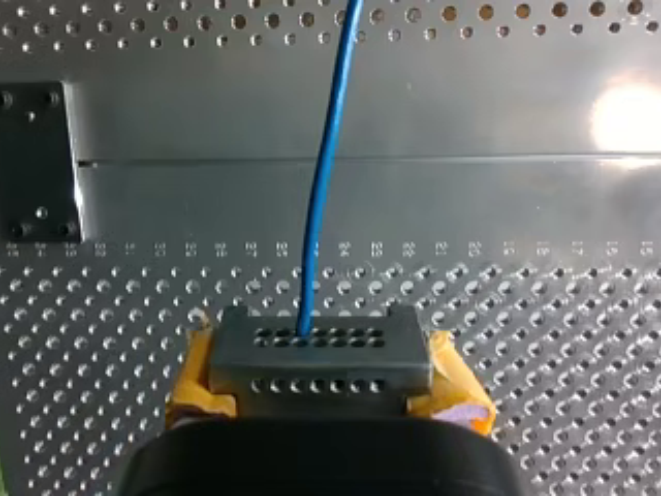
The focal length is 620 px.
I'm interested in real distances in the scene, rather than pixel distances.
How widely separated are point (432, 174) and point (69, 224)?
23.0 centimetres

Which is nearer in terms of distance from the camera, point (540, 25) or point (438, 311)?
point (540, 25)

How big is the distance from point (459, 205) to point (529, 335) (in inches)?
3.76

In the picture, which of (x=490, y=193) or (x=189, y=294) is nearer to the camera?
(x=490, y=193)

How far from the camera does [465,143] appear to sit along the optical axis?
0.373 metres

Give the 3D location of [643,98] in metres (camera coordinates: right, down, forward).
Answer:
(0.176, -0.084, 0.361)

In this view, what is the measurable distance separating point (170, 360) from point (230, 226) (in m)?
0.104

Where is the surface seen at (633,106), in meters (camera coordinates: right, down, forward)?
(0.171, -0.080, 0.363)

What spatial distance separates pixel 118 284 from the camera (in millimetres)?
406

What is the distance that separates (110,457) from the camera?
437 millimetres

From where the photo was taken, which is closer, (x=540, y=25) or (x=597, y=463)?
(x=540, y=25)

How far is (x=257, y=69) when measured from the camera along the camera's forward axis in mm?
370

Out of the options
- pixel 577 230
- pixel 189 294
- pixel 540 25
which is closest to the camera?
pixel 540 25

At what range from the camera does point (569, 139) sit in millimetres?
369

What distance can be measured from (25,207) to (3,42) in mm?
101

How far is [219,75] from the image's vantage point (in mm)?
372

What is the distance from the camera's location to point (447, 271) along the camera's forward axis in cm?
39.2

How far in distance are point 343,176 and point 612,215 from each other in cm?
16.1

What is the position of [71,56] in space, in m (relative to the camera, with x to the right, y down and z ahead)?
(-0.156, -0.115, 0.375)

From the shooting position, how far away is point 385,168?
379 mm

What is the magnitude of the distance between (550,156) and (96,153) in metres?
0.276

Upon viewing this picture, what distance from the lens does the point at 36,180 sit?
390 millimetres

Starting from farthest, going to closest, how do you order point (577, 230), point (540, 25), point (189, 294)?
point (189, 294) → point (577, 230) → point (540, 25)
